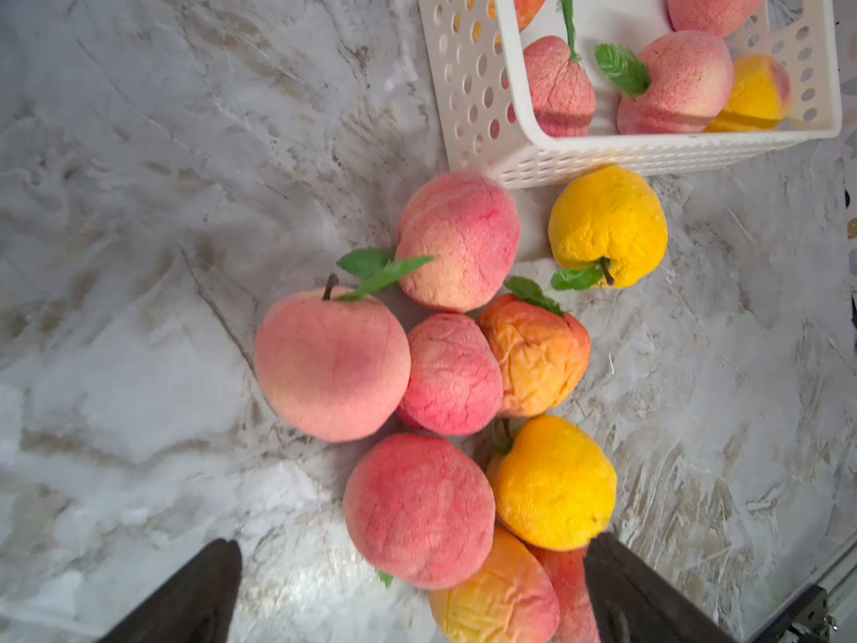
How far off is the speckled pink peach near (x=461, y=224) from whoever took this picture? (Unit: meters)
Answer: It's roughly 0.169 m from the lens.
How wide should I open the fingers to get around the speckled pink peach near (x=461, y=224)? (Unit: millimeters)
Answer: Close to 60 mm.
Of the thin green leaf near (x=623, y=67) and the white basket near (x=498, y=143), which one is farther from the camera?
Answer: The thin green leaf is more distant.
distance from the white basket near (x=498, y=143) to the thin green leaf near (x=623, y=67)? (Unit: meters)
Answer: About 0.170 m apart.
